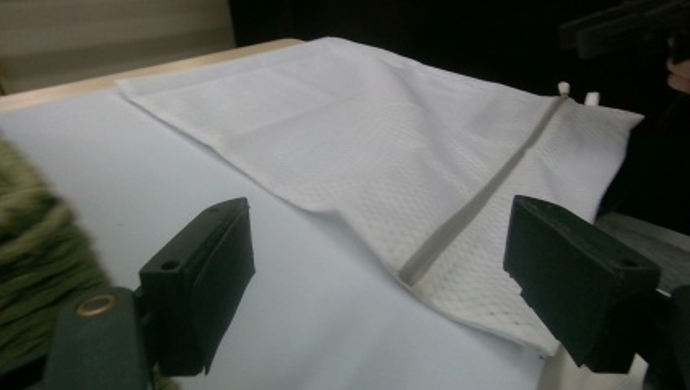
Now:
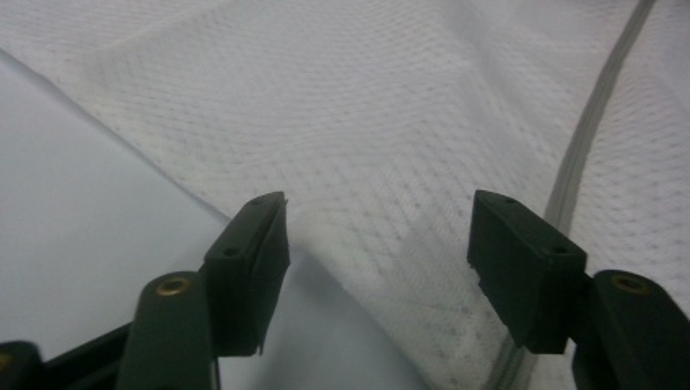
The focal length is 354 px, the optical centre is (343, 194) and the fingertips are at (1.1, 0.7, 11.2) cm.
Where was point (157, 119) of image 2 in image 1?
[261, 165]
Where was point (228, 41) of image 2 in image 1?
[296, 134]
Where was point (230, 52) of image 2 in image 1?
[297, 139]
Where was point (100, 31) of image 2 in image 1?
[231, 126]
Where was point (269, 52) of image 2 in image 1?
[320, 140]
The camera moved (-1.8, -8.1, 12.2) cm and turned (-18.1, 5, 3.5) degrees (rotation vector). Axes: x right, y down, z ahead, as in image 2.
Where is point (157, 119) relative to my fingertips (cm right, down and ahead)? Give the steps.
In image 1: (261, 165)
Lens distortion: small
Corrected for the turn = (261, 165) rotated by (18.1, -5, -3.5) degrees = (214, 50)
Shift in y = 50 - 119 = -69 px
Pixels from centre = 50 - 194 = -144 px
Depth = (focal length * move down - pixels from centre * move ahead) / shift = (354 * (-8.1) - (-144) * 12.2) / (-69) = (-2867.4 - (-1756.8)) / (-69) = -1110.6 / (-69) = 16.1 cm
Right of the camera = (x - centre x) * depth / focal length = (157 - 343) * 16.1 / 354 = -8.5 cm
Down from the camera = (y - centre y) * depth / focal length = (119 - 194) * 16.1 / 354 = -3.4 cm
Offset = (right, down, depth) - fingertips = (-8.5, -3.4, 16.1) - (1.1, 0.7, 11.2) = (-9.6, -4.1, 4.9) cm
Between the fingers? no
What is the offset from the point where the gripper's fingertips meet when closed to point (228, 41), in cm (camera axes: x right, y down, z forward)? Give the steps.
In image 1: (296, 134)
Lens distortion: small
Corrected for the turn = (296, 134) rotated by (18.1, -5, -3.5) degrees = (249, 10)
Shift in y = 10 - 41 = -31 px
Pixels from centre = 10 - 194 = -184 px
Depth = (focal length * move down - pixels from centre * move ahead) / shift = (354 * (-8.1) - (-184) * 12.2) / (-31) = (-2867.4 - (-2244.8)) / (-31) = -622.6 / (-31) = 20.1 cm
Right of the camera = (x - centre x) * depth / focal length = (228 - 343) * 20.1 / 354 = -6.5 cm
Down from the camera = (y - centre y) * depth / focal length = (41 - 194) * 20.1 / 354 = -8.7 cm
Offset = (right, down, depth) - fingertips = (-6.5, -8.7, 20.1) - (1.1, 0.7, 11.2) = (-7.6, -9.4, 8.9) cm
Between the fingers? no
